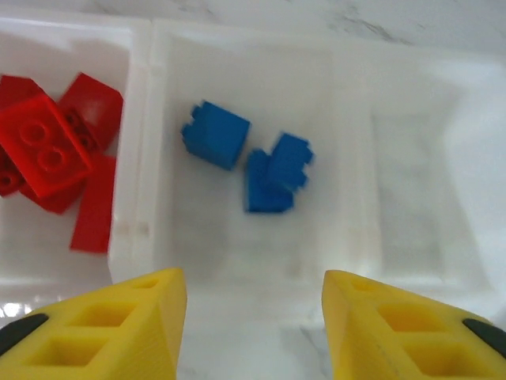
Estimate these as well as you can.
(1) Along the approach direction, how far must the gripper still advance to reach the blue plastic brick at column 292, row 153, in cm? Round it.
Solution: 11 cm.
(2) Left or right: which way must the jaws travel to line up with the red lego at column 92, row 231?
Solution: Left.
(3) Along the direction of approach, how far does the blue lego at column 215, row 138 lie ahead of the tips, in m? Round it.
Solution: 0.12 m.
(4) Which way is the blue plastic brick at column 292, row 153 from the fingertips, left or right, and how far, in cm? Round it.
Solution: Right 2 cm.
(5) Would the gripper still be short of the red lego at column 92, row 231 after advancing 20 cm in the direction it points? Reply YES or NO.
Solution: NO.
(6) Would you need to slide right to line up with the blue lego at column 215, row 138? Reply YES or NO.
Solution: NO.
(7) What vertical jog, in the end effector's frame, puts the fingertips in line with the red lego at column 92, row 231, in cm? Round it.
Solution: Down 5 cm.
